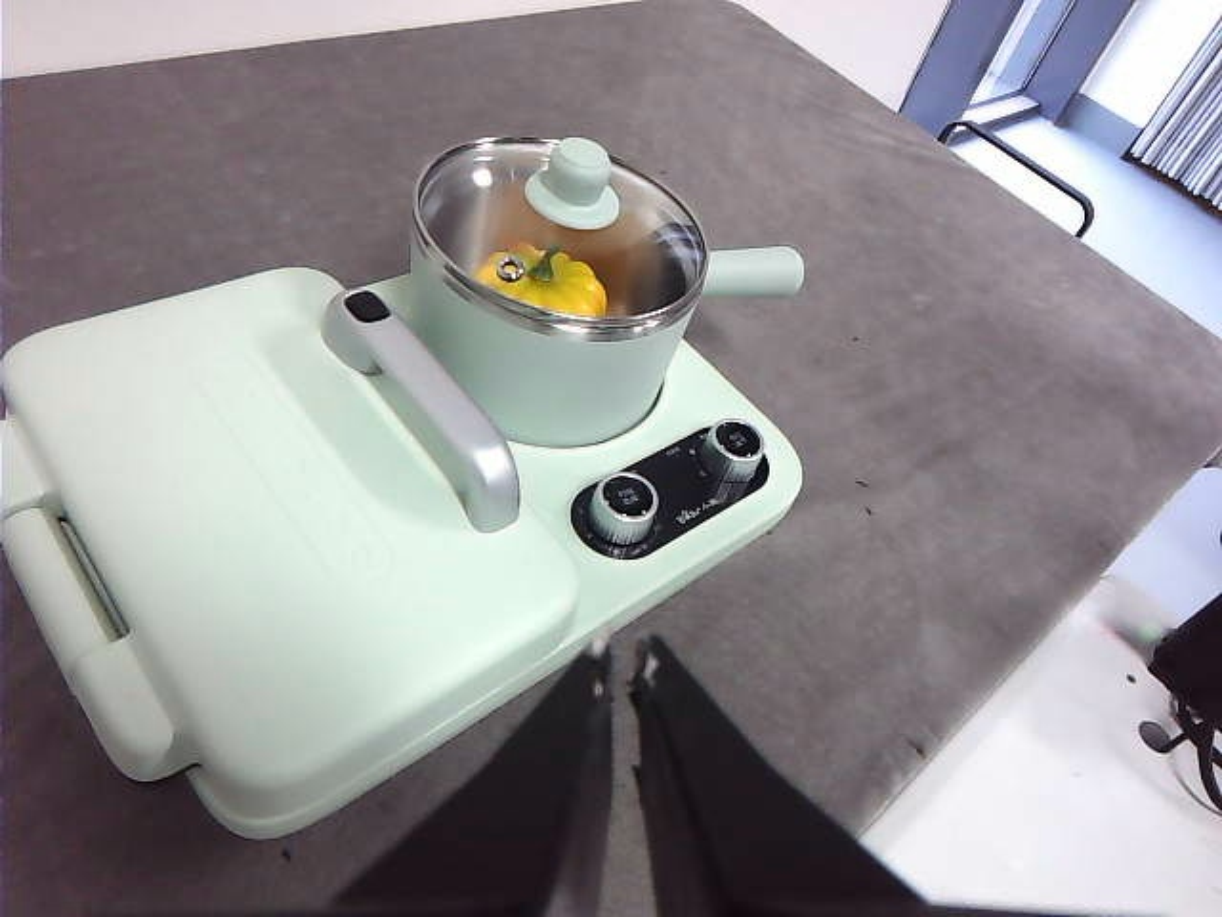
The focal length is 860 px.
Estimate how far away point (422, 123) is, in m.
0.751
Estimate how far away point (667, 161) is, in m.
0.813
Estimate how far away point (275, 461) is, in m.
0.384
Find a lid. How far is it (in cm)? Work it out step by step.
Position in the image: (510, 211)
Edge pixels: (416, 197), (704, 264)
Size in pixels = √((704 − 416)² + (264 − 197)²) = 296 px
Actual size ≈ 15.2 cm
Distance = focal length × actual size ÷ size in pixels = 860 × 15.2 ÷ 296 = 44.2 cm
